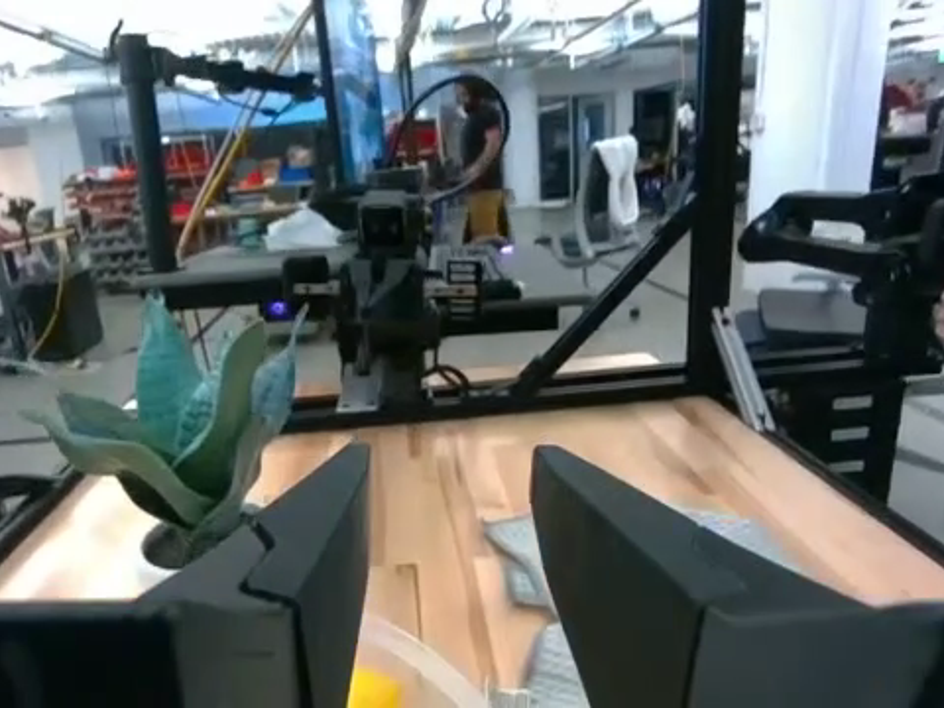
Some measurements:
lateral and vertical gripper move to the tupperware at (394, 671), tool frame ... 1.1 centimetres left and 19.6 centimetres down
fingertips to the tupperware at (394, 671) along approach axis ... 14.6 centimetres
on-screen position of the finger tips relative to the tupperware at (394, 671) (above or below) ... above
